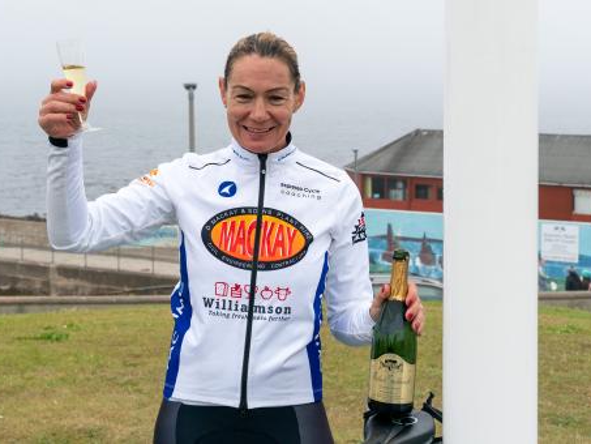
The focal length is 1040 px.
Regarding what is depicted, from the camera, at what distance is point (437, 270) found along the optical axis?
34.1m

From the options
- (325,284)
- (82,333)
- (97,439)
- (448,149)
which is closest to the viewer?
(448,149)

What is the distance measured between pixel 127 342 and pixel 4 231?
34.0 m

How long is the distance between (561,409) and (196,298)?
5.74m

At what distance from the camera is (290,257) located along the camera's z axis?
2832 millimetres

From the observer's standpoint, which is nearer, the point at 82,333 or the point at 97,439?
the point at 97,439

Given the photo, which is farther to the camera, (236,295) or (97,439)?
(97,439)

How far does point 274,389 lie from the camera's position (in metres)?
2.85

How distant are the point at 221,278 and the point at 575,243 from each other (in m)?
30.5

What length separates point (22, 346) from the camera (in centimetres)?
1057

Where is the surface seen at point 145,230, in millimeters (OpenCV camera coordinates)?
(-439, 25, 3027)

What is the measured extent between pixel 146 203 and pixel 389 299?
0.74 m

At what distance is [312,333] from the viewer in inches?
114

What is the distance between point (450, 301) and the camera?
2.55m

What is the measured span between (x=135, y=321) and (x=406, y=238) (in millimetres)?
23159

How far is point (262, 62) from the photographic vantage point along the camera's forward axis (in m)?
2.78

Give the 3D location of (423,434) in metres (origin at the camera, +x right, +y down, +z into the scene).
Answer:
(0.34, 0.56, 2.75)

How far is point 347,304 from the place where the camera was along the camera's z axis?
3.00 m

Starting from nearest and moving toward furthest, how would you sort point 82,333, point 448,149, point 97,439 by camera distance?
1. point 448,149
2. point 97,439
3. point 82,333

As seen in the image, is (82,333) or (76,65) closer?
(76,65)

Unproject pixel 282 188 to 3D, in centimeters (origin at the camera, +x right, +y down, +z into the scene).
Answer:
(-4, -9, 290)

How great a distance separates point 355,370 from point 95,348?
9.50 ft

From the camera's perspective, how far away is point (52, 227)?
2765mm
